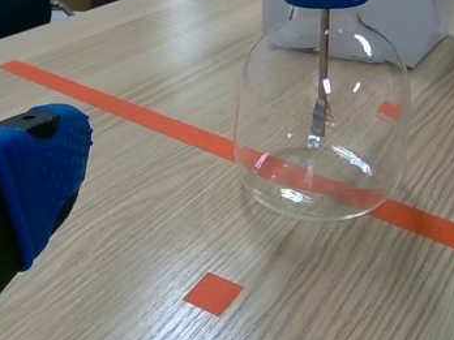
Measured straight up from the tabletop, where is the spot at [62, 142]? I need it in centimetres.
12.8 centimeters
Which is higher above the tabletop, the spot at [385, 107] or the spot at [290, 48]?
the spot at [290, 48]
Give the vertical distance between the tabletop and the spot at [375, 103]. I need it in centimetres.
7.1 centimeters
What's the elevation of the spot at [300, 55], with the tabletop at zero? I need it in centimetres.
9.0 centimeters
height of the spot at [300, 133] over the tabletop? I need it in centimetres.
5.9 centimeters
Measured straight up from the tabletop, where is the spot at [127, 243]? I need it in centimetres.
0.0 centimeters
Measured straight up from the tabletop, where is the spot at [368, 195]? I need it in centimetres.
2.1 centimeters
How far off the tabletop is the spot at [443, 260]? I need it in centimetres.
0.0 centimeters
